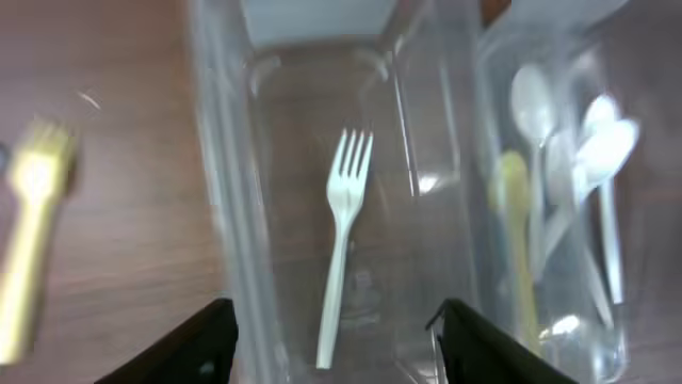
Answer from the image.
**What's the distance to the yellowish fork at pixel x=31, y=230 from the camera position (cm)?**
approximately 22.2 centimeters

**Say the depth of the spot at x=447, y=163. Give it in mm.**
approximately 261 millimeters

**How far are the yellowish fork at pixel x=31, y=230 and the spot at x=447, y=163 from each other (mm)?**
approximately 288 millimeters

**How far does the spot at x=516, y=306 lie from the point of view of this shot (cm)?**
approximately 26.8 centimeters

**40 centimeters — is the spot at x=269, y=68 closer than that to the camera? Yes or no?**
yes

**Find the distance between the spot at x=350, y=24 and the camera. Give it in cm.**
approximately 22.6 centimeters

